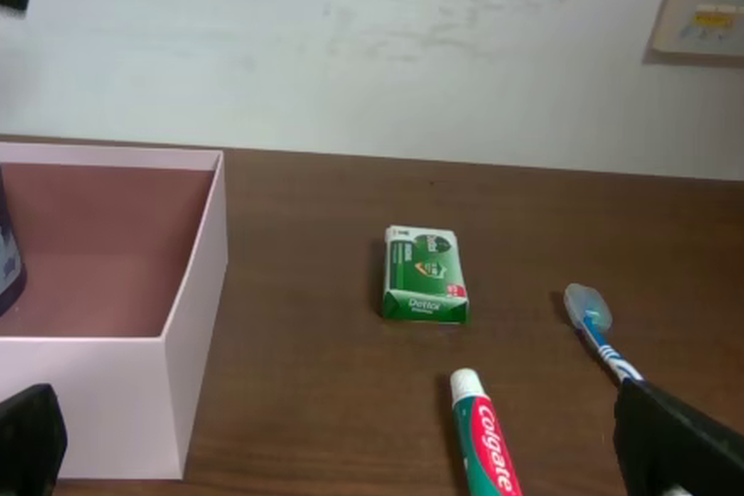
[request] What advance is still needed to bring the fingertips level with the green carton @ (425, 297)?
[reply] 23.8 centimetres
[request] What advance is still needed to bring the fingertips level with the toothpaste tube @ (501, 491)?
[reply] 10.2 centimetres
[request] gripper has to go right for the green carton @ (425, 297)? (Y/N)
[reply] Y
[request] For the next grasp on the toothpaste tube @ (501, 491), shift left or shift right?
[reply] right
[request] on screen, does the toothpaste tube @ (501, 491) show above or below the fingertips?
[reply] below
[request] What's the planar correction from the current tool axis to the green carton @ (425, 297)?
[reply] right 6.5 centimetres / down 13.1 centimetres
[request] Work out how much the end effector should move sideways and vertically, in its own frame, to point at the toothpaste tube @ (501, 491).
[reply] right 8.0 centimetres / down 14.7 centimetres
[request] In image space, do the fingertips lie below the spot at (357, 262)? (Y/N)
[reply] Y
